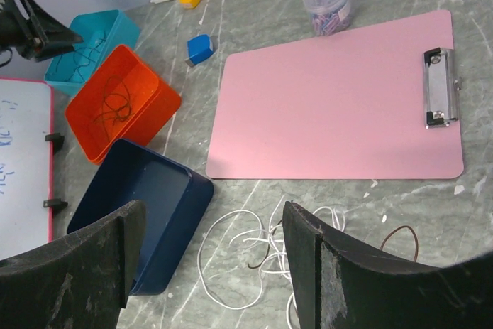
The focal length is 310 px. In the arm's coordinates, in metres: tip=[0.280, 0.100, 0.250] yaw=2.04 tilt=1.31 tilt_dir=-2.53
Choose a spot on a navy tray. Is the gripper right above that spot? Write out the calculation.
Navy tray: pixel (139, 175)
Where the gripper would land: (320, 260)
Gap right in the image ≈ -0.287 m
Gap up in the image ≈ 0.155 m
Image right, in the arm's axes = (cos(yaw), sin(yaw)) = (cos(2.04), sin(2.04)) = (-0.452, 0.892)
Image up, in the arm's axes = (-sin(yaw), cos(yaw)) = (-0.892, -0.452)
Move = gap right · image right + gap up · image up = -0.287 · (-0.452, 0.892) + 0.155 · (-0.892, -0.452) = (-0.009, -0.326) m
Target = tip + move = (0.280, 0.100) + (-0.009, -0.326) = (0.271, -0.226) m
Length of the move = √((-0.009)² + (-0.326)²) = 0.326 m
Lined up (within 0.02 m)? 0.326 ≥ 0.02, so no
